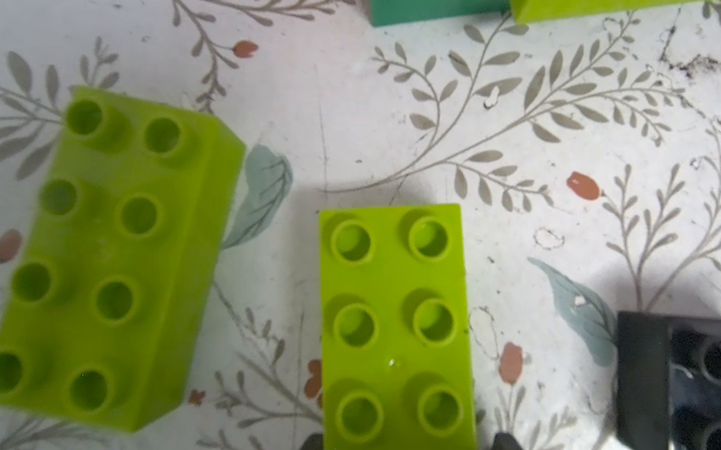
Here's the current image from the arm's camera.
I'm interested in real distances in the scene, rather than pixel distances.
The point at (401, 242) and the point at (717, 43) are 0.108 metres apart.
Measured from the camera, the point at (551, 43) is 0.104 metres away.
The camera is separated from the point at (576, 243) by 0.097 metres.
